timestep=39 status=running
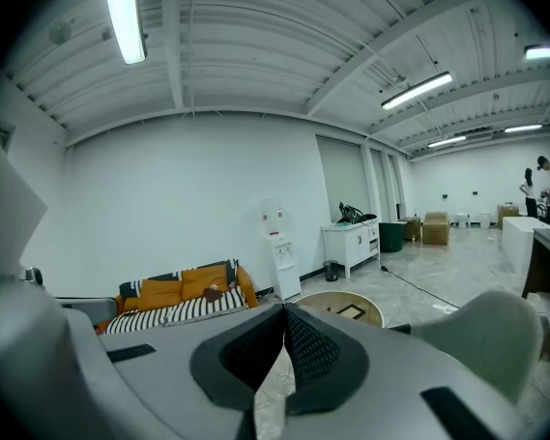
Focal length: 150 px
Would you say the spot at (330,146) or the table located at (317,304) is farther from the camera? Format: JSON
{"result": "spot at (330,146)"}
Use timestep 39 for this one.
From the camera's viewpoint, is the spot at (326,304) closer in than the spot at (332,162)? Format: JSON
{"result": true}
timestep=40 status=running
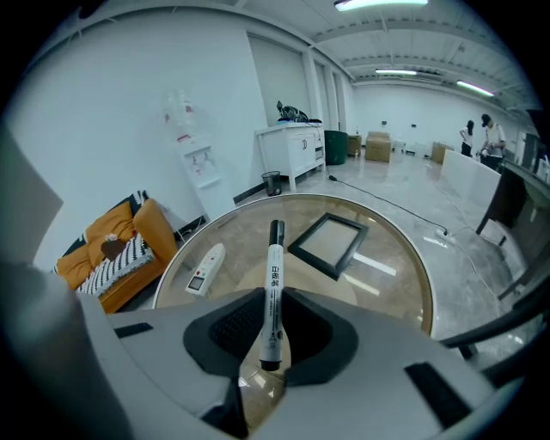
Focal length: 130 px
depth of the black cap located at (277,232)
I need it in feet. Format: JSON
{"result_ft": 0.5}
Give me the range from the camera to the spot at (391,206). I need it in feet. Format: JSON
{"result_ft": 3.4}
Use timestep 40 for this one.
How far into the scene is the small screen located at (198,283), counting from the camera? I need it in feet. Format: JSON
{"result_ft": 0.7}
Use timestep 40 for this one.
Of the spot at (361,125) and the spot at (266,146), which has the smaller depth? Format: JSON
{"result": "spot at (266,146)"}
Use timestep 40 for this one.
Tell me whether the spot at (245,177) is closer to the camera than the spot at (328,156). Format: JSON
{"result": true}
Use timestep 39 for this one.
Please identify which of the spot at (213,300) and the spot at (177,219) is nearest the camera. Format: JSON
{"result": "spot at (213,300)"}
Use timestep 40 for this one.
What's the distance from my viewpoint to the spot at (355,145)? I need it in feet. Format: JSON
{"result_ft": 8.8}
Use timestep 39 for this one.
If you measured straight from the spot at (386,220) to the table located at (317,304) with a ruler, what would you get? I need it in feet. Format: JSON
{"result_ft": 13.5}
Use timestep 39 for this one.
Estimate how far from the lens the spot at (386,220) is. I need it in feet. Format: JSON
{"result_ft": 12.1}
